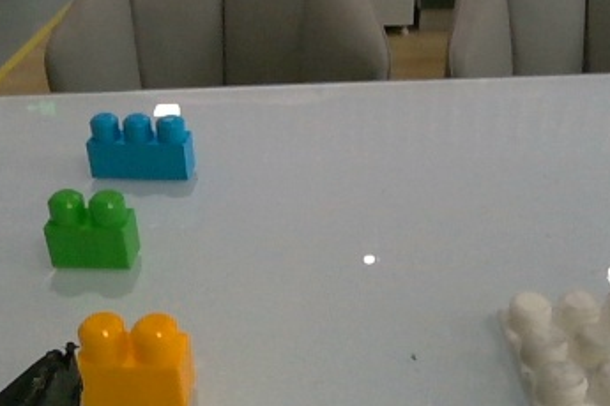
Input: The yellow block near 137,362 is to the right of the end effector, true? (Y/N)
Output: N
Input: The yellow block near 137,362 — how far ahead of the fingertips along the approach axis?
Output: 0.227 meters
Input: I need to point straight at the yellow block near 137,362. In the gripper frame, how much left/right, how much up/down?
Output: 0.093 meters left; 0.222 meters down
